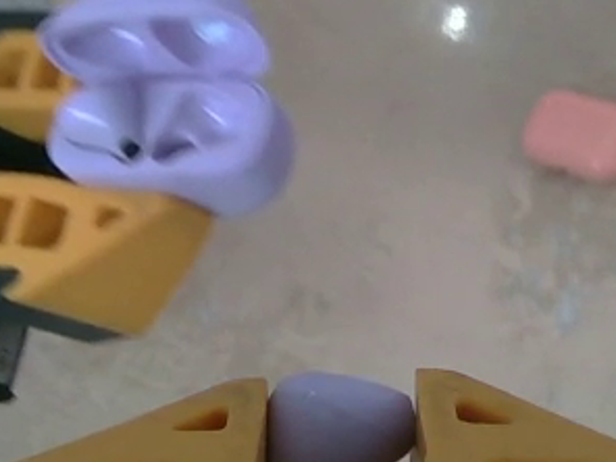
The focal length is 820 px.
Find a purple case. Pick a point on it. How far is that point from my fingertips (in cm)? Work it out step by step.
Where the fingertips would meet: pixel (344, 415), depth: about 9.4 cm
Purple case: pixel (169, 113), depth: about 15.7 cm
Forward = object depth - fingertip depth = 15.7 - 9.4 = 6.3 cm
Right of the fingertips: about -3.3 cm
Down from the fingertips: about -3.5 cm
Total distance = sqrt(forward^2 + right^2 + down^2) = sqrt(6.3^2 + (-3.3)^2 + (-3.5)^2) = 7.9 cm
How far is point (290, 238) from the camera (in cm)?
51.6
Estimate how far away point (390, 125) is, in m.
0.526
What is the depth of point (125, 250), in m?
0.163
